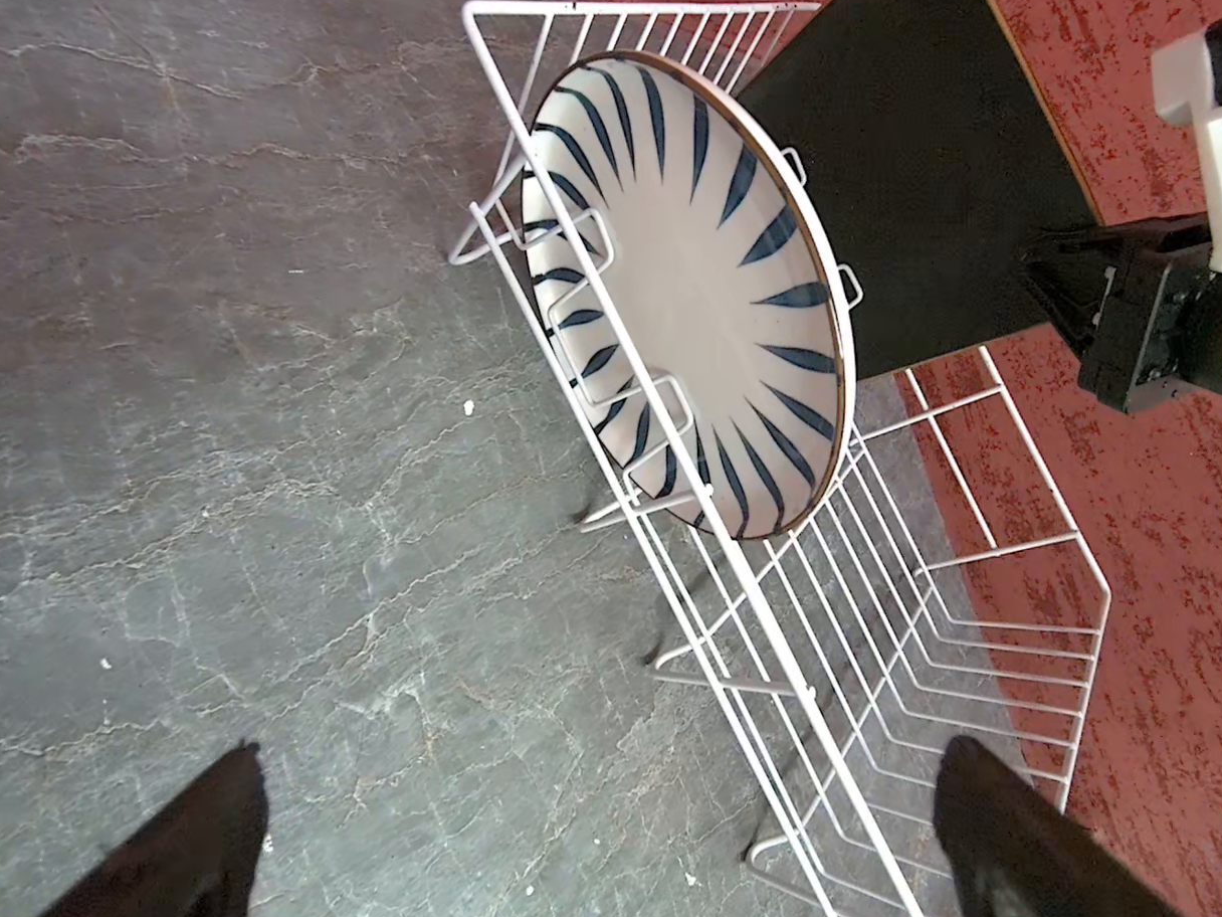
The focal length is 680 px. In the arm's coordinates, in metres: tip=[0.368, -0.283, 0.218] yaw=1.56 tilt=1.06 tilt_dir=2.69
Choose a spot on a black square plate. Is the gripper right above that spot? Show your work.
Black square plate: at (918, 149)
Going straight down, the gripper lands at: (243, 759)
Gap right in the picture ~ 0.241 m
Gap up in the picture ~ 0.274 m
Picture right, in the arm's axes = (cos(yaw), sin(yaw)) = (cos(1.56), sin(1.56)) = (0.011, 1.000)
Picture up, in the arm's axes = (-sin(yaw), cos(yaw)) = (-1.000, 0.011)
Move = gap right * picture right + gap up * picture up = 0.241 * (0.011, 1.000) + 0.274 * (-1.000, 0.011) = (-0.271, 0.244) m
New position = tip + move = (0.368, -0.283) + (-0.271, 0.244) = (0.097, -0.039) m
Distance to move = sqrt((-0.271)**2 + 0.244**2) = 0.365 m
Lined up (within 0.02 m)? 0.365 >= 0.02, so no
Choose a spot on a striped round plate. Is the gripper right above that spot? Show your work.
Striped round plate: at (696, 295)
Going straight down, the gripper lands at: (243, 759)
Gap right in the picture ~ 0.109 m
Gap up in the picture ~ 0.157 m
Picture right, in the arm's axes = (cos(yaw), sin(yaw)) = (cos(1.56), sin(1.56)) = (0.011, 1.000)
Picture up, in the arm's axes = (-sin(yaw), cos(yaw)) = (-1.000, 0.011)
Move = gap right * picture right + gap up * picture up = 0.109 * (0.011, 1.000) + 0.157 * (-1.000, 0.011) = (-0.156, 0.111) m
New position = tip + move = (0.368, -0.283) + (-0.156, 0.111) = (0.212, -0.172) m
Distance to move = sqrt((-0.156)**2 + 0.111**2) = 0.191 m
Lined up (within 0.02 m)? 0.191 >= 0.02, so no
